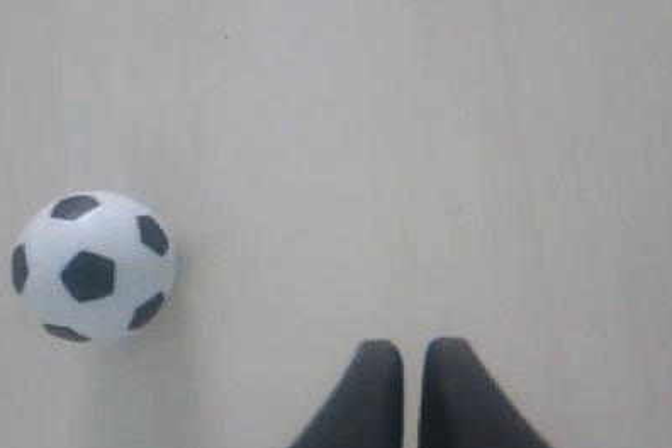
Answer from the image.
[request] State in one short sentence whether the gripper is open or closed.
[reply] The gripper is nearly closed, with only a narrow gap between its fingertips.
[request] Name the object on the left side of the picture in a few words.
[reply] A black and white soccer ball
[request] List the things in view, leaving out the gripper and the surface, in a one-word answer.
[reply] Ball
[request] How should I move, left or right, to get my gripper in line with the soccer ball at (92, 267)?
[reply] Left
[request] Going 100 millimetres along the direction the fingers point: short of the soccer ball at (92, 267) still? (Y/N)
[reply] N
